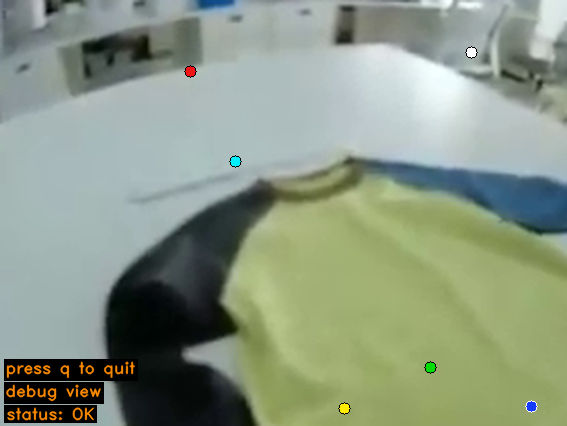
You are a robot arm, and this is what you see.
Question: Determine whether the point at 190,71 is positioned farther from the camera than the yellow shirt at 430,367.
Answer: Yes

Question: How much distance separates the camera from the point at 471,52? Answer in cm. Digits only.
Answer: 246.4

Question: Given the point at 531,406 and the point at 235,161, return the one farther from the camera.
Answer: point at 235,161

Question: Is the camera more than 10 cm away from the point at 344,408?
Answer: Yes

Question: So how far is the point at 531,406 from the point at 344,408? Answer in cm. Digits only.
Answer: 13.2

